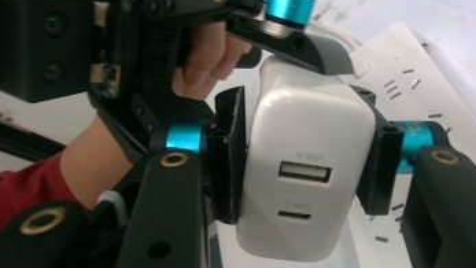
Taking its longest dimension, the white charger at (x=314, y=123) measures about 6 cm.
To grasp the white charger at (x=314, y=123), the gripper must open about 3 cm.
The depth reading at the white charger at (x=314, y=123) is 8 cm.
